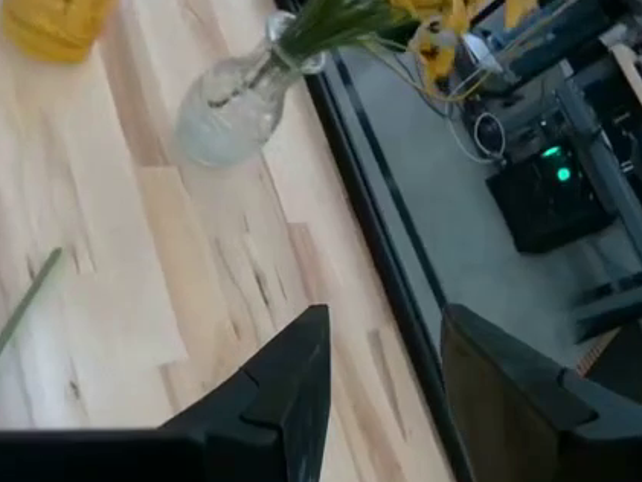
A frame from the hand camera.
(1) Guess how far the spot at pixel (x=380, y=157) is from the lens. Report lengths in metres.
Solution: 2.236
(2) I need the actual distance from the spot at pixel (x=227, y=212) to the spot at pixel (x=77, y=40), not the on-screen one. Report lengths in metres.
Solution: 0.165
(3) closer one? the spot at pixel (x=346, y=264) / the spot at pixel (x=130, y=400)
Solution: spot at pixel (x=130, y=400)
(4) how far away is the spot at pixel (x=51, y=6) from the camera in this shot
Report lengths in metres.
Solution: 0.329
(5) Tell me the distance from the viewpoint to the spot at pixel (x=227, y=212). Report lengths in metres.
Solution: 0.419
